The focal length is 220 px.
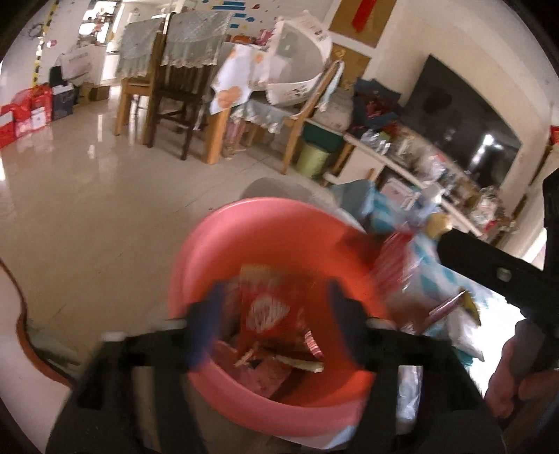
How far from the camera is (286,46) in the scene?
944 millimetres

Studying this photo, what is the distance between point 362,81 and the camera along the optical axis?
1203 millimetres

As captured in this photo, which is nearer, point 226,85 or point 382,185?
point 226,85

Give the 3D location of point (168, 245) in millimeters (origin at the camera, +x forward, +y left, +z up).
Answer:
(756, 419, -66)

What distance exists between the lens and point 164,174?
1069mm

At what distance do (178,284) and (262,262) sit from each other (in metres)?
0.146

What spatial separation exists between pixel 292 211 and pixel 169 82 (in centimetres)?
129.7

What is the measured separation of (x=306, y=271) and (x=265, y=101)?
1286mm

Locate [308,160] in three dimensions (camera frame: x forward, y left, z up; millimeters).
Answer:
(1541, -241, 511)

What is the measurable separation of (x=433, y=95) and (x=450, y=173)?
66.1cm

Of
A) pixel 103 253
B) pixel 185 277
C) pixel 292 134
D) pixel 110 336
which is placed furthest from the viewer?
pixel 292 134

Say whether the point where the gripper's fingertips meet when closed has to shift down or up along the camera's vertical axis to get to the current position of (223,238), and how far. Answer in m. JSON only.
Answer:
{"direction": "up", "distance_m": 0.025}

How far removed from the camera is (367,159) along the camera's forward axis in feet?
4.394

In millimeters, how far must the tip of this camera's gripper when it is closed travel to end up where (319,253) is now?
138

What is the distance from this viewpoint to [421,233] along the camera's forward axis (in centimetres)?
49.0

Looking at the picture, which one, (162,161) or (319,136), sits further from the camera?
(319,136)

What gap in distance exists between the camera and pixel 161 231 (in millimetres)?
789

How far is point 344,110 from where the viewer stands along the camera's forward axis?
1356 mm

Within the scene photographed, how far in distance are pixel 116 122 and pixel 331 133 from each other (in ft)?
5.550

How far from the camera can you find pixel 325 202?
1.150 feet

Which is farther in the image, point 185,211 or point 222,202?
point 222,202

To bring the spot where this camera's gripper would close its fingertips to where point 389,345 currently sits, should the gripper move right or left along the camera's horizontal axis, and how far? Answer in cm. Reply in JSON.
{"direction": "right", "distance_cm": 4.0}

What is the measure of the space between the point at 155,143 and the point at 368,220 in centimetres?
150.9

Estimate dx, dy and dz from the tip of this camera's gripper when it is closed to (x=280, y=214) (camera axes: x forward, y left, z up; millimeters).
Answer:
(110, -5, 50)

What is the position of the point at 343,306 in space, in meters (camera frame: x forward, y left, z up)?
(0.089, -0.030, -0.036)

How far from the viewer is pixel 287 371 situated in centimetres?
24.2

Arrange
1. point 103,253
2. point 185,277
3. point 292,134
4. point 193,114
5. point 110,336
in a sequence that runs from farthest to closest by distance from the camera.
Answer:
1. point 292,134
2. point 193,114
3. point 103,253
4. point 185,277
5. point 110,336
